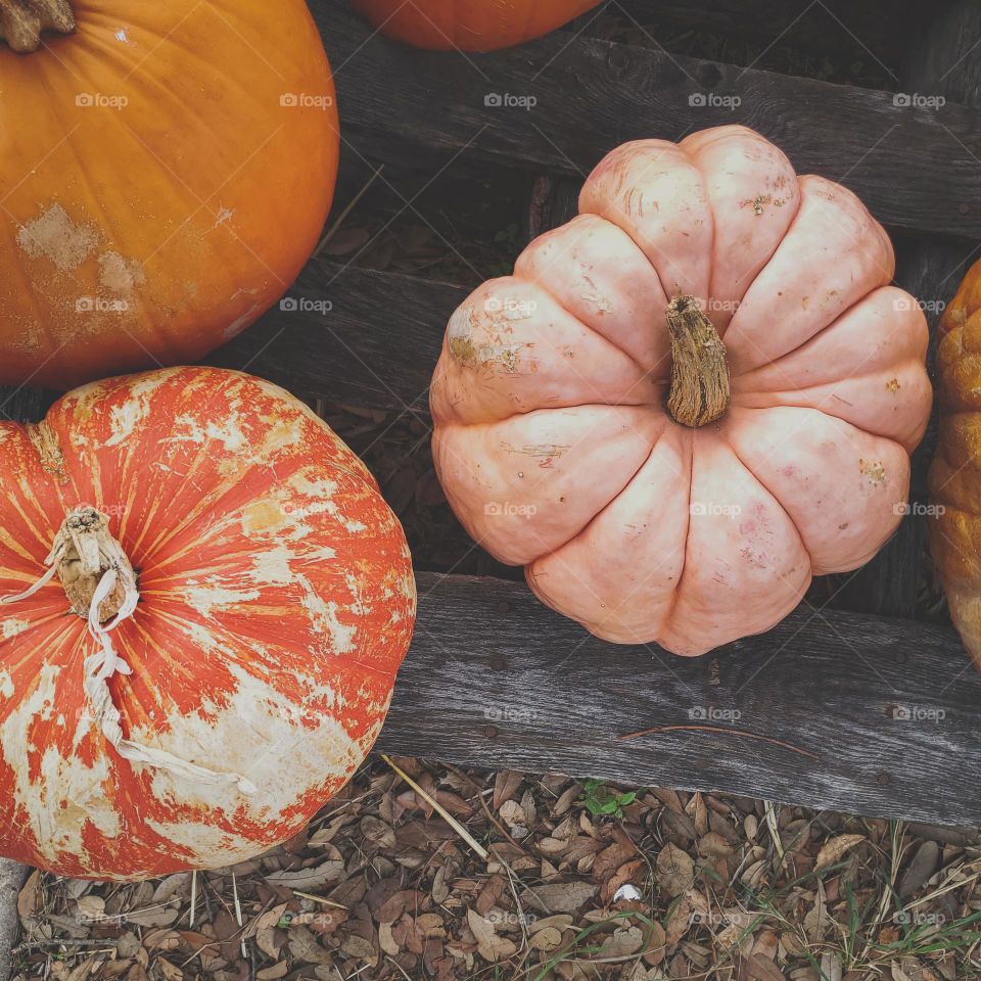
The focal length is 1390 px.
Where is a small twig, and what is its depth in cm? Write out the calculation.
Position in the image: (716, 730)
Endpoints: (618, 736), (819, 756)
Size in the image = √((819 - 618)² + (756 - 736)²) = 202 px
Physical size ≈ 11.8 cm
Distance = focal length · physical size / size in the image = 1390 · 11.8 / 202 = 81.2 cm
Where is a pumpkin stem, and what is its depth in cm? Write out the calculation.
Position in the image: (696, 366)
Endpoints: (686, 295), (702, 425)
Size in the image = √((702 - 686)² + (425 - 295)²) = 131 px
Physical size ≈ 6.4 cm
Distance = focal length · physical size / size in the image = 1390 · 6.4 / 131 = 67.9 cm
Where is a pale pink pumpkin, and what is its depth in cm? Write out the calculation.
Position in the image: (607, 387)
Endpoints: (546, 600), (832, 183)
Size in the image = √((832 - 546)² + (600 - 183)²) = 506 px
Physical size ≈ 25.8 cm
Distance = focal length · physical size / size in the image = 1390 · 25.8 / 506 = 70.9 cm
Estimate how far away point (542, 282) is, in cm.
71.1
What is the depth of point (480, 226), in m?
0.934
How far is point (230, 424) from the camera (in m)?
0.690
